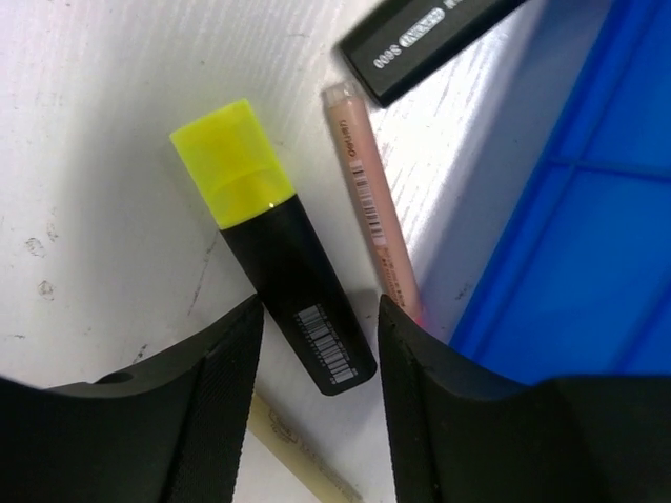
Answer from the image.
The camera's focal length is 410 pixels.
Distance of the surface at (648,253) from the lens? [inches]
It's roughly 3.4 in from the lens.

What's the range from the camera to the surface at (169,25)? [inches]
About 4.9 in from the camera.

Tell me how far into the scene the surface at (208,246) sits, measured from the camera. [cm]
Around 14.3 cm.

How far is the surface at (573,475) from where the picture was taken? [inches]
Its depth is about 1.3 in.

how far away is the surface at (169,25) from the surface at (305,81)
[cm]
About 4.3 cm apart.

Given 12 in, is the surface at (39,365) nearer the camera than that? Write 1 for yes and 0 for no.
1

